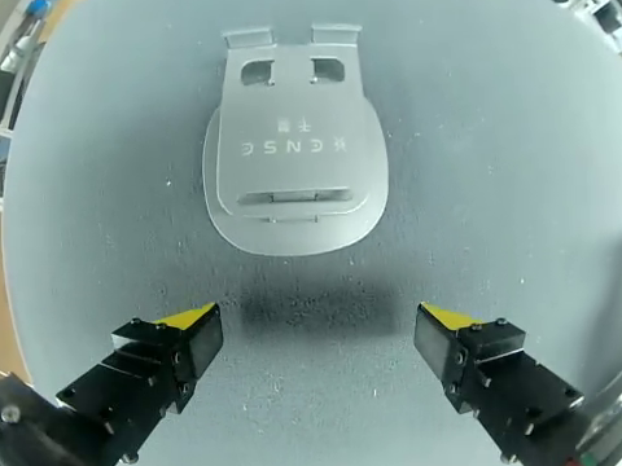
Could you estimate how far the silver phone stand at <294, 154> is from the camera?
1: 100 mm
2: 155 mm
1
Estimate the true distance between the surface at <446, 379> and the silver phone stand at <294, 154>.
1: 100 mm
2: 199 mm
1
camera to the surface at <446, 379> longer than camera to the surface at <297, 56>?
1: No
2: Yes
1
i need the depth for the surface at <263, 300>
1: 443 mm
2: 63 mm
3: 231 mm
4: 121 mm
4
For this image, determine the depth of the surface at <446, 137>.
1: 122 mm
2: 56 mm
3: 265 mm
1
